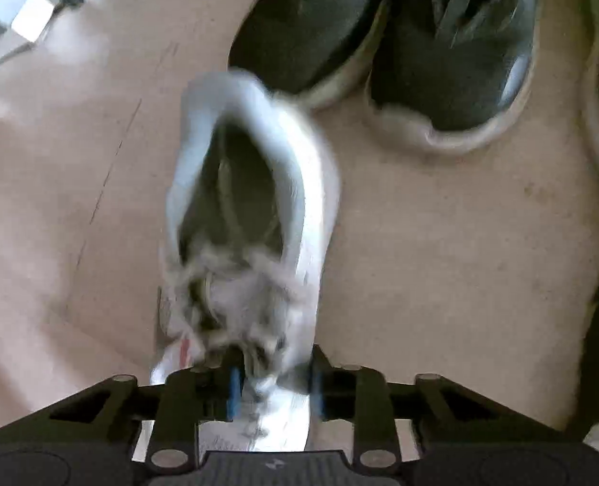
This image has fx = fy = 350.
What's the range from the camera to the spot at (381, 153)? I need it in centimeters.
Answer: About 21.5 centimeters.
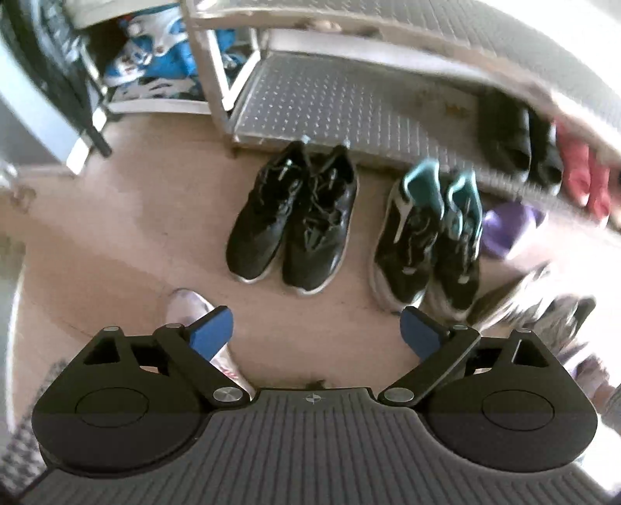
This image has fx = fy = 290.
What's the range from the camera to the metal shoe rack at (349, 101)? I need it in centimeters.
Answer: About 54.7 centimeters.
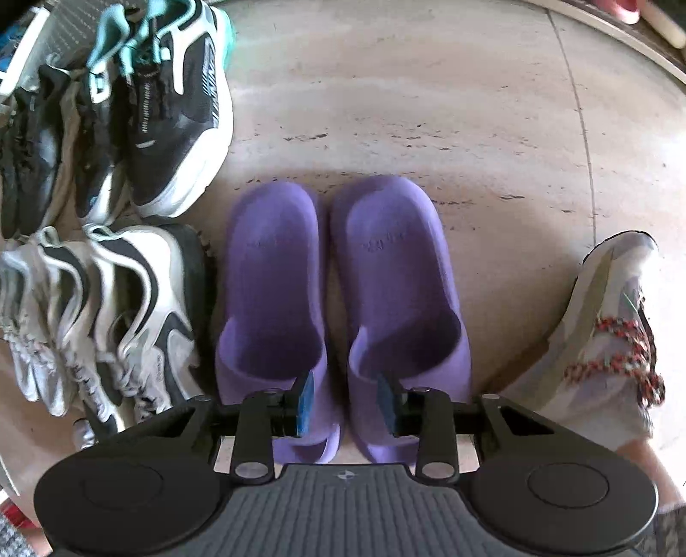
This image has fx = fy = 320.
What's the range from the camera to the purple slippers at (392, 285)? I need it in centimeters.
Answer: About 24.6 centimeters.
